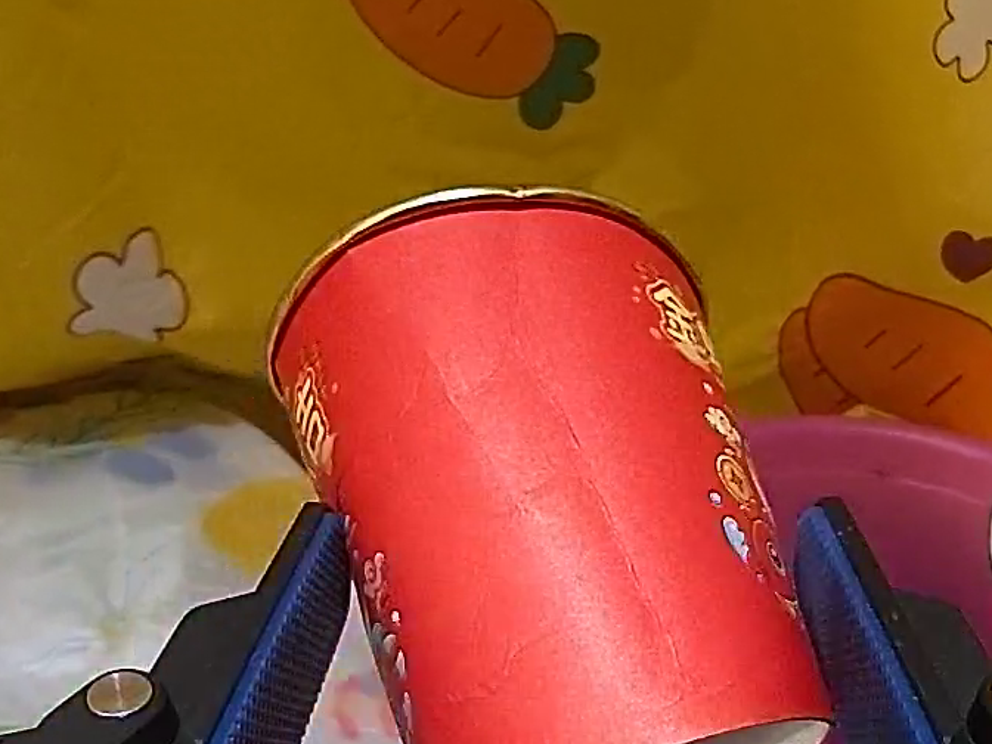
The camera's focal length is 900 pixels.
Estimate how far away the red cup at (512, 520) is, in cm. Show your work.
Actual span: about 5.3 cm
Edge pixels: (358, 577), (740, 438)
Span in pixels = sqrt((740 - 358)^2 + (577 - 438)^2) = 407 px
Depth = focal length * actual span / span in pixels = 900 * 5.3 / 407 = 11.7 cm
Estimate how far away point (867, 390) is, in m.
0.549
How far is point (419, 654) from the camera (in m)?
0.099
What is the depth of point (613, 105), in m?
0.587
